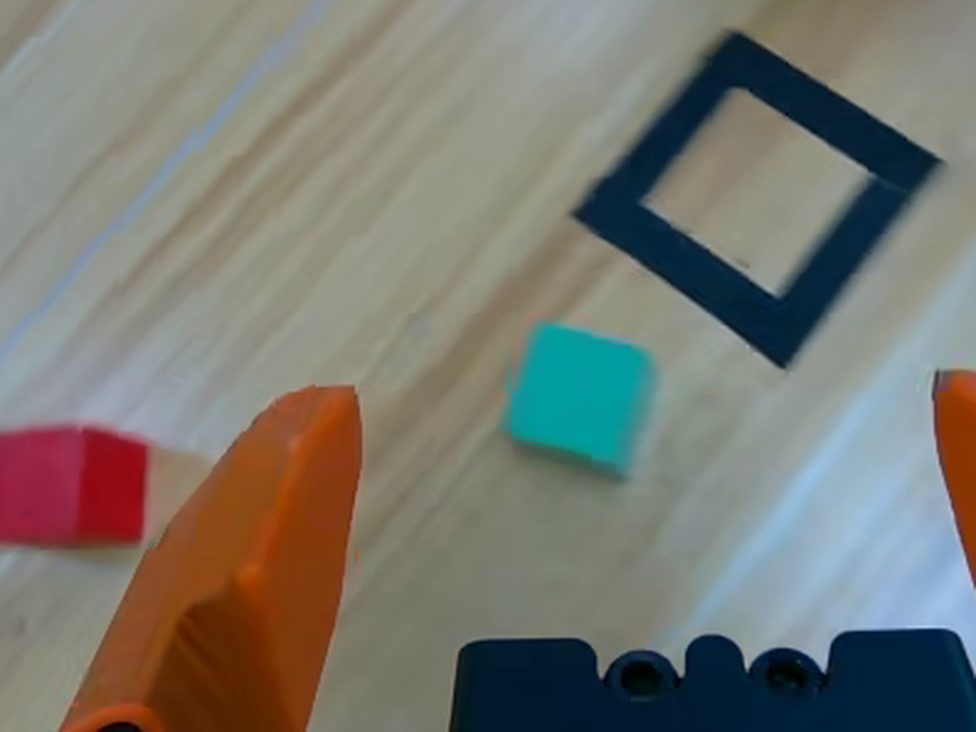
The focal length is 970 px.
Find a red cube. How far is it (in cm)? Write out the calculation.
Location: (62, 486)
Endpoints: (62, 427), (62, 543)
Apparent span = 543 - 427 = 116 px
True span ~ 4.0 cm
Depth = focal length * true span / apparent span = 970 * 4.0 / 116 = 33.4 cm
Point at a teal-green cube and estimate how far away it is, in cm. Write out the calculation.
Location: (582, 383)
Endpoints: (516, 377), (644, 415)
Apparent span = sqrt((644 - 516)**2 + (415 - 377)**2) = 134 px
True span ~ 4.4 cm
Depth = focal length * true span / apparent span = 970 * 4.4 / 134 = 31.9 cm
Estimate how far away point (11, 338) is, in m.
0.399
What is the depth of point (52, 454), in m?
0.338
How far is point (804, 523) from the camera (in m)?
0.336
